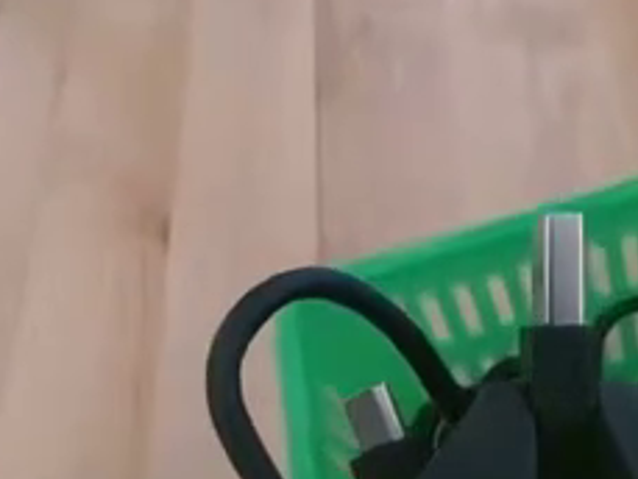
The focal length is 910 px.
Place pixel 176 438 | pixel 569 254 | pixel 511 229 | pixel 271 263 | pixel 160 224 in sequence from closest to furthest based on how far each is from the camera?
pixel 569 254 < pixel 511 229 < pixel 176 438 < pixel 271 263 < pixel 160 224

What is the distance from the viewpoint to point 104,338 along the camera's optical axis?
264 mm

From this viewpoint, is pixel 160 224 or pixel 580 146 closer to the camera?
pixel 580 146

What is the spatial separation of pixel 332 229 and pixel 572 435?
0.17 metres

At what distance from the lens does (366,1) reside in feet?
1.01

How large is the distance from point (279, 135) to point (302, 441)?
0.14 meters

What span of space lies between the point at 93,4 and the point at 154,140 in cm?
8.2

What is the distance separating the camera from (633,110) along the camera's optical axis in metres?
0.25

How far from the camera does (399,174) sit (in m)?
0.26

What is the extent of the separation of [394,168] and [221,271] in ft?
0.19

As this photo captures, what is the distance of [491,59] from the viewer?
27.5 cm

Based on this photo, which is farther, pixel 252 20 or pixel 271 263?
pixel 252 20

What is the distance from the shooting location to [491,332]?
18.5 centimetres

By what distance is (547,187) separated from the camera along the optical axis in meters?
0.24

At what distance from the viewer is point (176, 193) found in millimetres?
287

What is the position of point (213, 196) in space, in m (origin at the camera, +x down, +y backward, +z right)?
(-0.013, -0.281, -0.030)

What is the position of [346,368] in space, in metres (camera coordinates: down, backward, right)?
(0.026, -0.183, 0.006)

